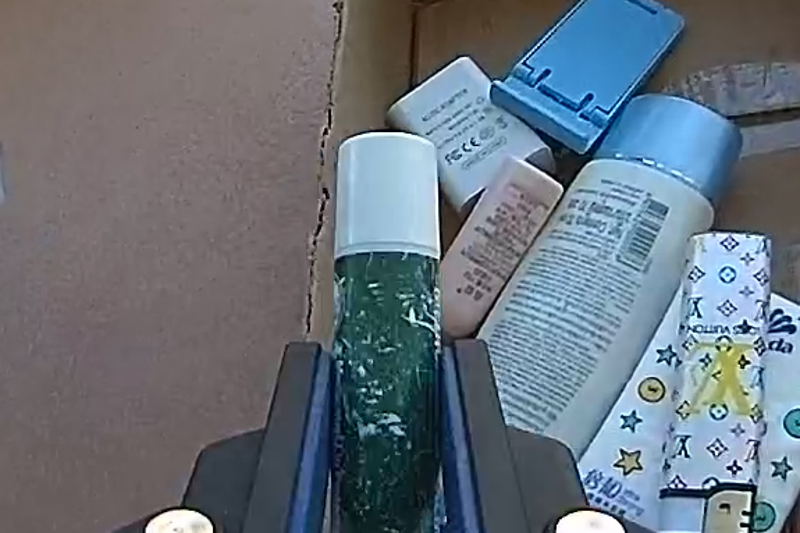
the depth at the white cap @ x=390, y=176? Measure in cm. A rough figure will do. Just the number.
13
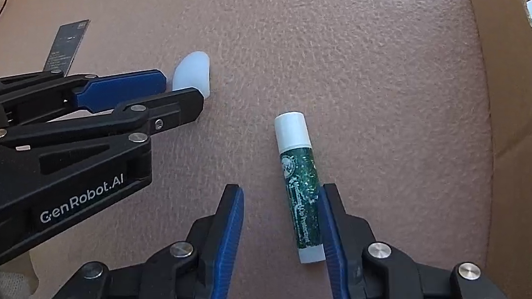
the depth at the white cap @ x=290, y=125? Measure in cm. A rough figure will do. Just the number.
14
